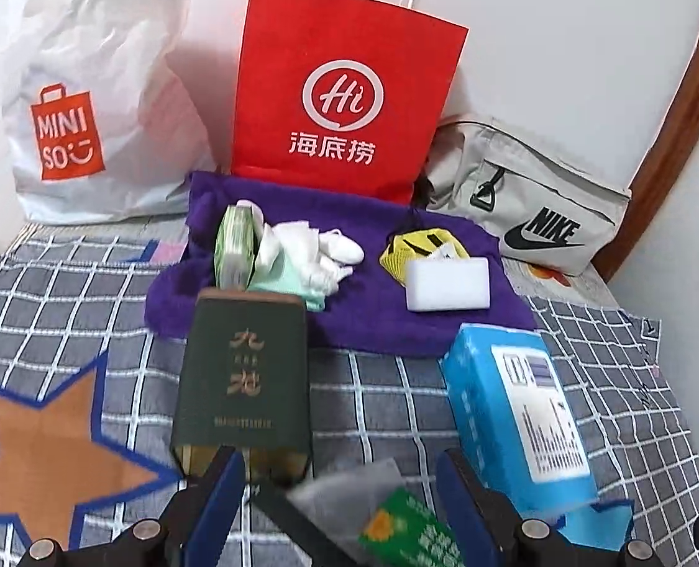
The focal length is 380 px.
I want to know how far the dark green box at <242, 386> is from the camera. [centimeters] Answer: About 20.5 cm from the camera.
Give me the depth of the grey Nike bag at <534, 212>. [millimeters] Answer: Roughly 473 mm.
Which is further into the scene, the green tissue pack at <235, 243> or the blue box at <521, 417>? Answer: The more distant is the green tissue pack.
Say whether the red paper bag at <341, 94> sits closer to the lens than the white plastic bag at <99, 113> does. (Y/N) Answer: N
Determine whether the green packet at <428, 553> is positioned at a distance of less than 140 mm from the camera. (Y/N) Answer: N
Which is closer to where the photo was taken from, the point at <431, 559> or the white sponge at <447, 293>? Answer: It's the point at <431, 559>.
